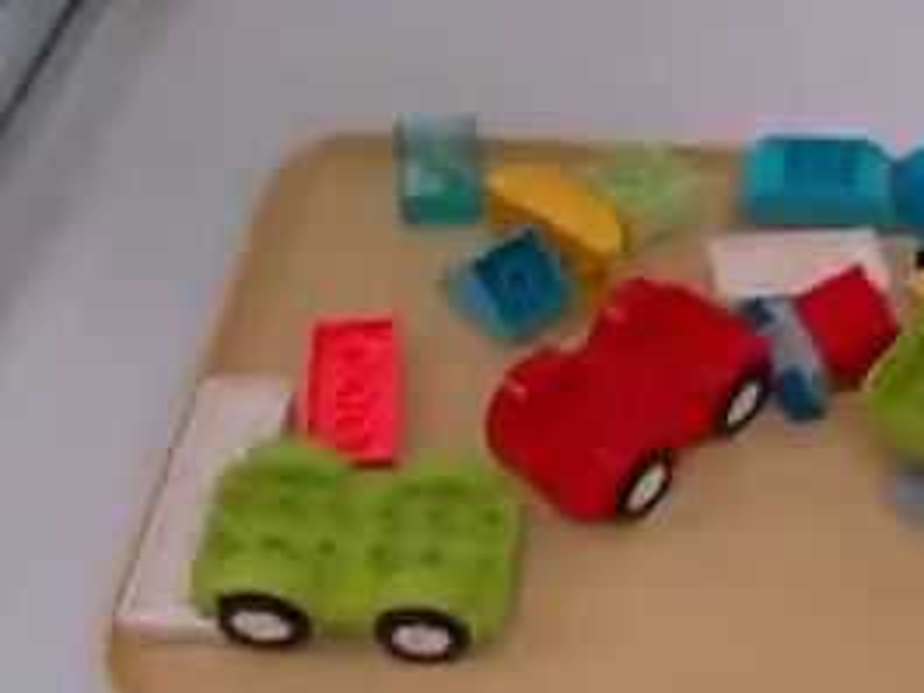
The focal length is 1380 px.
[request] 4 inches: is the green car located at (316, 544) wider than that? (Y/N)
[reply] N
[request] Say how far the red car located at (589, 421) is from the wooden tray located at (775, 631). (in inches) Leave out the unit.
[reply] 3.5
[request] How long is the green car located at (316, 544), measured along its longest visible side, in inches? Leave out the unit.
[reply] 3.8
